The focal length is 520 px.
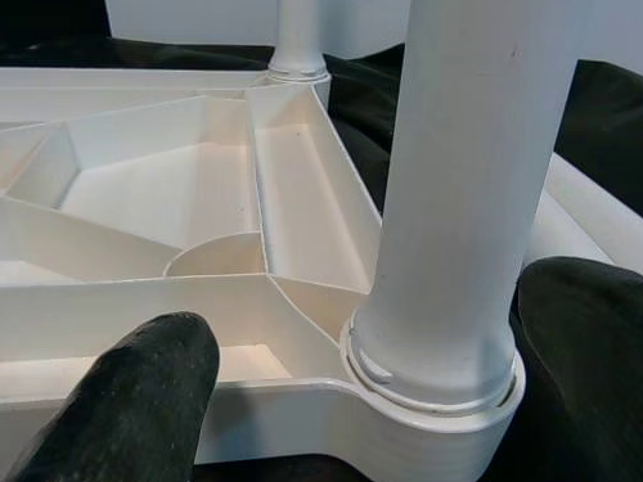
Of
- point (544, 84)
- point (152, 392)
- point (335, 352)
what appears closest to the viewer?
point (152, 392)

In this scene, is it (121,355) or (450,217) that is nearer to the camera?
(121,355)

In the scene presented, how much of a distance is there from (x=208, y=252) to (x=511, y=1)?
4.90 inches

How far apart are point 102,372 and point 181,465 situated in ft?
0.06

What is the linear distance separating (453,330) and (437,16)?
2.66 inches

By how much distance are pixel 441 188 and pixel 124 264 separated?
12.8 centimetres

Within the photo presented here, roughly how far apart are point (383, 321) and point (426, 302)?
0.01 meters

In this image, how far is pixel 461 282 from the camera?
0.12 metres

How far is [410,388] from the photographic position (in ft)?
0.42

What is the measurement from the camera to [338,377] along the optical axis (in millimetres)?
139

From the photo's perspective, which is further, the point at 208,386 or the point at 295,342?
the point at 295,342

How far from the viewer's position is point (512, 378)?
0.14 metres

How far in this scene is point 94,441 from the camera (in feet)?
0.20

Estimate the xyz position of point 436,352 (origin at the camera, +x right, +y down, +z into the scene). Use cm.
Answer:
(2.7, 2.7, 12.4)

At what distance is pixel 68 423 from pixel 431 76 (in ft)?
0.28

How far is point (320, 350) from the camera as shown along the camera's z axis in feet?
0.47

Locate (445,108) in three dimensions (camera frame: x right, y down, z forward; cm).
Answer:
(2.4, -2.6, 10.2)

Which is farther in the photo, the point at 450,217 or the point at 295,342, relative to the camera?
the point at 295,342

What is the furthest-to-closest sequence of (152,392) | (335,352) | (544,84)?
(335,352) > (544,84) > (152,392)

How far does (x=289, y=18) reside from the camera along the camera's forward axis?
0.38 meters

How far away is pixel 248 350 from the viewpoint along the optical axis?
165 millimetres

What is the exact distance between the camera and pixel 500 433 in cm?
13.2

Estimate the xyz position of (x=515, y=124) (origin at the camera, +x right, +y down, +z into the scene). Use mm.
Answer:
(37, -23, 101)
